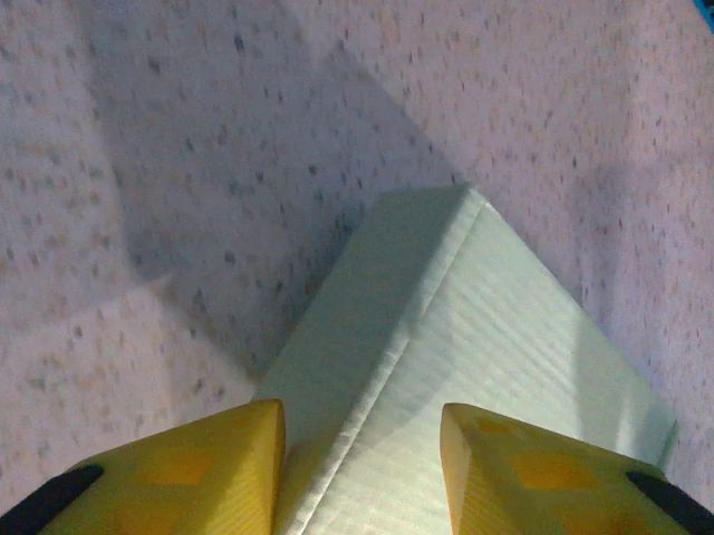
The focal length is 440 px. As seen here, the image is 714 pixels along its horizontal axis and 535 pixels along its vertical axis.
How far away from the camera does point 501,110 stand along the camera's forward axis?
183 millimetres

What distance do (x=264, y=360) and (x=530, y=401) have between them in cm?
8.0

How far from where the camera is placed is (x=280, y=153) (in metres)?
0.140

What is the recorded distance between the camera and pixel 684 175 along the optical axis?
246mm

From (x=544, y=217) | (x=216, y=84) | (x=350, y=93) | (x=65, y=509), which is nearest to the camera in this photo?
(x=65, y=509)

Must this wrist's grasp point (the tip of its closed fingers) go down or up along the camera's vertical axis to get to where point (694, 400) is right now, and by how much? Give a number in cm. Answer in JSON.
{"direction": "down", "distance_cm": 4.4}

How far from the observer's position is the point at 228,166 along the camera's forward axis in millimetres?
133

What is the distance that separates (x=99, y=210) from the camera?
4.63 inches

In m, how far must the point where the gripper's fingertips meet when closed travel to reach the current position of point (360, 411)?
0.006

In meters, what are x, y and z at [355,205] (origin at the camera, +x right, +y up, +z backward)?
(-0.001, 0.021, -0.152)

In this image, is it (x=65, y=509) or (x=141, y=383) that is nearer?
(x=65, y=509)

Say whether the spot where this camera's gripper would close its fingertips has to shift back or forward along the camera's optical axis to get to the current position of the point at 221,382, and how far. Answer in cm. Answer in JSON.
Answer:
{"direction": "forward", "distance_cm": 3.9}

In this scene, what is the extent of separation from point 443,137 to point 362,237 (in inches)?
2.60

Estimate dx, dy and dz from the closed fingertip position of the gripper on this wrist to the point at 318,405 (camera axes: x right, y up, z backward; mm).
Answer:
(-10, 3, -4)

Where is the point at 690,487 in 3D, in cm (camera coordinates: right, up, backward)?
(19.4, -12.9, -25.1)

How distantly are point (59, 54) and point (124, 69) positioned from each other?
1.5 cm

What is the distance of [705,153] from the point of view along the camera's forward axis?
256mm

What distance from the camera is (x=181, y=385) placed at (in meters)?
0.127

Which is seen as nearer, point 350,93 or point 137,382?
point 137,382

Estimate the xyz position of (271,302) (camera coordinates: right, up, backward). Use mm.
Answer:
(-27, -11, -139)

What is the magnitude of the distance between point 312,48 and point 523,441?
0.436ft

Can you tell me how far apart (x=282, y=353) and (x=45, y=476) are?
0.069 m

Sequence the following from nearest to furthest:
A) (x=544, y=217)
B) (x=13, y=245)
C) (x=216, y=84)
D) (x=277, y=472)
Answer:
1. (x=277, y=472)
2. (x=13, y=245)
3. (x=216, y=84)
4. (x=544, y=217)

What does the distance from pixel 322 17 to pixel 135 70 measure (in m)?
0.064

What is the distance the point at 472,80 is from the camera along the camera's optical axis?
0.176 m

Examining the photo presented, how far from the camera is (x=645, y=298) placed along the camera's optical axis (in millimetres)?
230
